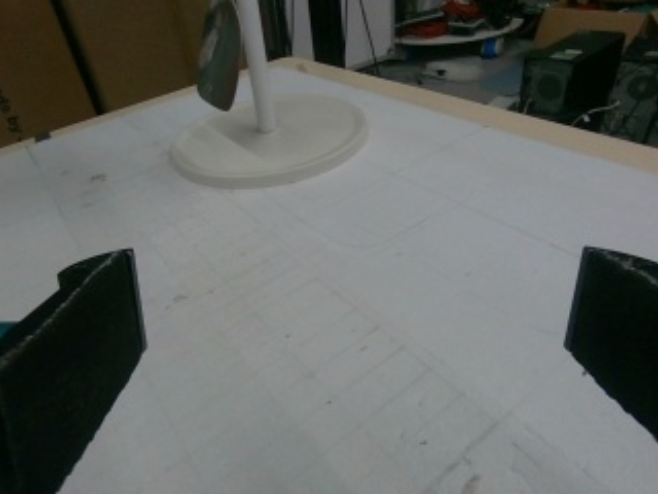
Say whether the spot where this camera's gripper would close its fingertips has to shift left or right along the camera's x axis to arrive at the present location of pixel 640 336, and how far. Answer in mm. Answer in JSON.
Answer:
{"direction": "right", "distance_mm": 45}

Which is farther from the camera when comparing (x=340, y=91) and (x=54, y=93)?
(x=54, y=93)

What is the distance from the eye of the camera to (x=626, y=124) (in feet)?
5.014

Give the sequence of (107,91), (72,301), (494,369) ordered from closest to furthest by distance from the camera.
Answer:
(72,301) < (494,369) < (107,91)

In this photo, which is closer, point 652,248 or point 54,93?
point 652,248

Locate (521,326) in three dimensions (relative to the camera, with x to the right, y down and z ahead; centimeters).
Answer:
(10.4, 4.3, 24.7)

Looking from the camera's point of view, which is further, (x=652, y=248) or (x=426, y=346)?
(x=652, y=248)

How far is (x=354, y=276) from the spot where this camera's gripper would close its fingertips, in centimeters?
18.0

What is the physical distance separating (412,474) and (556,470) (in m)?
0.058

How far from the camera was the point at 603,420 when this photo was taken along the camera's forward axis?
20.1 centimetres

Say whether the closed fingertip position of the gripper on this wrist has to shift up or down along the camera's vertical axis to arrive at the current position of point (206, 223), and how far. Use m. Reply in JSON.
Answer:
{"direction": "up", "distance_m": 0.026}

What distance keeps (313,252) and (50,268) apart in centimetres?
20.4

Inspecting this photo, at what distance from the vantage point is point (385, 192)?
37.2cm

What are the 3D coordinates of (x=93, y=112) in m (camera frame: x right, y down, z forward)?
(-1.022, -0.584, 1.877)

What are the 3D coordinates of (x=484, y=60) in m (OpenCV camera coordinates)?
(0.940, -1.133, 2.758)

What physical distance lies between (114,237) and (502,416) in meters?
0.308

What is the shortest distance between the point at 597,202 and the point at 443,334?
0.175 meters

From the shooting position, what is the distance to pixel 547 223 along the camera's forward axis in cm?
31.7

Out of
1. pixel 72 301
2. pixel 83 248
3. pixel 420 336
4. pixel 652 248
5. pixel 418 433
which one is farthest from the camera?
pixel 83 248

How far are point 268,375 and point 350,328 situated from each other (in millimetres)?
54

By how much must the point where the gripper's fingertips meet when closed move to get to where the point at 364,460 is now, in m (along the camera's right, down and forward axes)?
(0.013, 0.086, 0.082)

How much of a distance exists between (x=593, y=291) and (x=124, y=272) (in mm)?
83

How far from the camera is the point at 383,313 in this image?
26.3 cm

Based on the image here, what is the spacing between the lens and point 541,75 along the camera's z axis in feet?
5.148

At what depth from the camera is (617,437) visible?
0.638 ft

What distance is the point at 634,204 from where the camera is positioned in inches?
12.80

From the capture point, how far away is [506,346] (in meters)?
0.237
